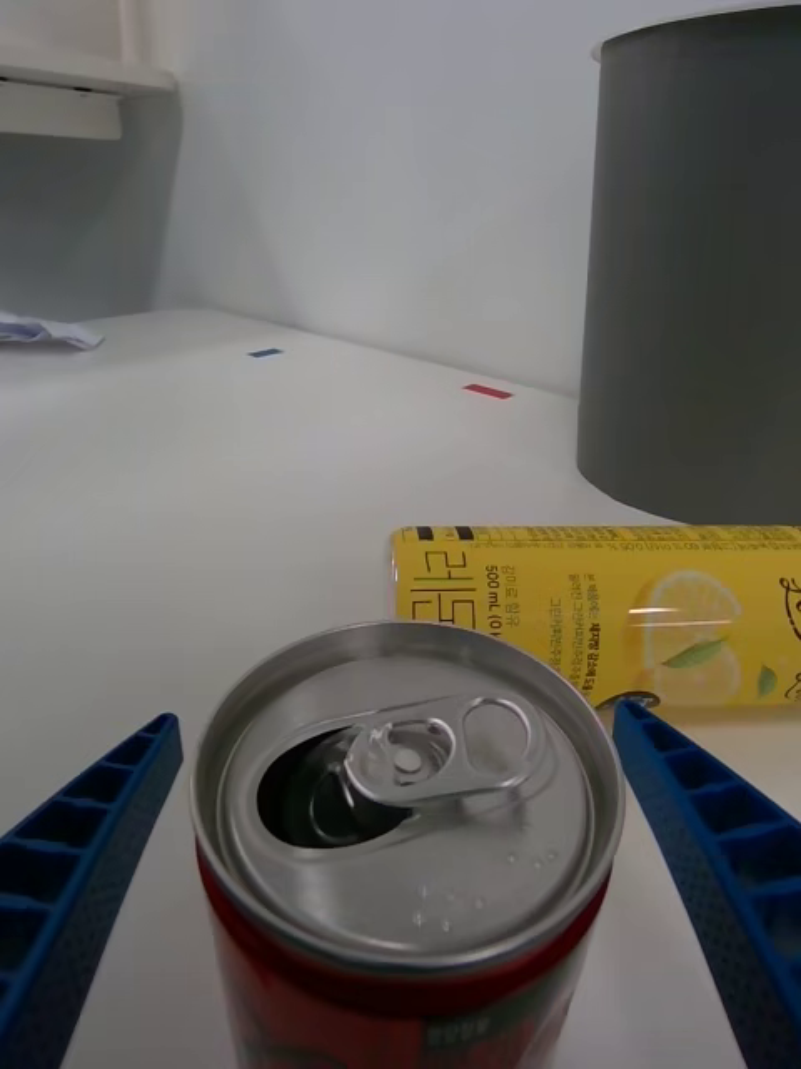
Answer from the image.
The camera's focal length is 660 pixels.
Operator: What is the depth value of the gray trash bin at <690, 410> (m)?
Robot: 0.341 m
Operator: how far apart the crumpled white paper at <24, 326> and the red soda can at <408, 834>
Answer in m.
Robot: 0.735 m
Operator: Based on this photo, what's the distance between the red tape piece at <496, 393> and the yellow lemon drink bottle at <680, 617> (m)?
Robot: 0.403 m
